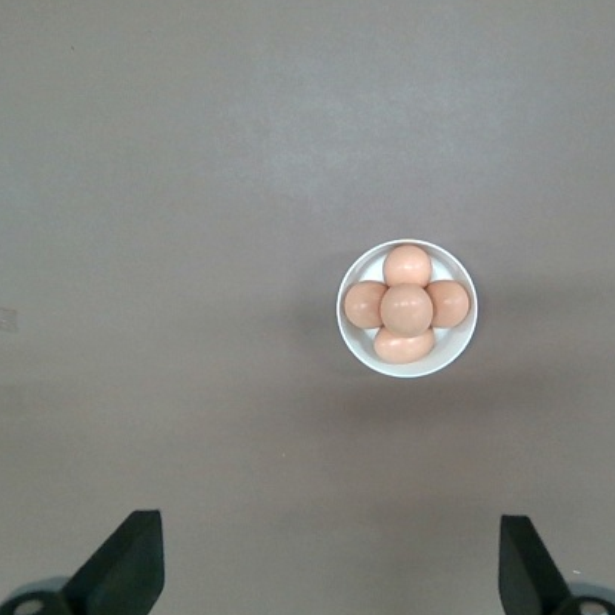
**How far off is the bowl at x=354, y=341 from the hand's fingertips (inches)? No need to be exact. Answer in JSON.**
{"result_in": 14}

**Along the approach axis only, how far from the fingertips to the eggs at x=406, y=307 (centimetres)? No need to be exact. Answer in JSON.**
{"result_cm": 32}

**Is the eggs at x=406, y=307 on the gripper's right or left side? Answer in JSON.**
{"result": "right"}

